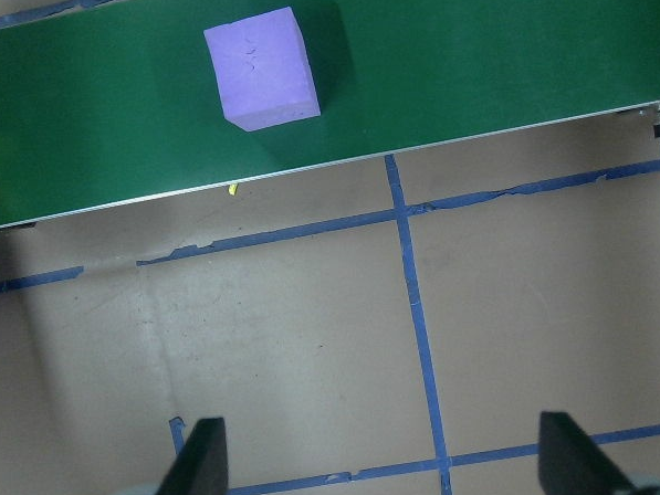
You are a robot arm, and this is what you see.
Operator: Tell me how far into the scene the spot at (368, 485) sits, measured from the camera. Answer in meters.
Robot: Approx. 0.498 m.
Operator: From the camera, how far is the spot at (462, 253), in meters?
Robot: Approx. 0.467 m.
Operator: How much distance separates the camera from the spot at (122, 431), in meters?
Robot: Approx. 0.510 m.
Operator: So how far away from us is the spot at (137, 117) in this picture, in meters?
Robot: Approx. 0.403 m.
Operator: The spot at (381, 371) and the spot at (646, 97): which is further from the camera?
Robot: The spot at (381, 371).
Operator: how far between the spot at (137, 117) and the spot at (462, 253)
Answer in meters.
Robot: Approx. 0.300 m.
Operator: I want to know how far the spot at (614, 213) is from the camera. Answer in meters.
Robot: Approx. 0.454 m.
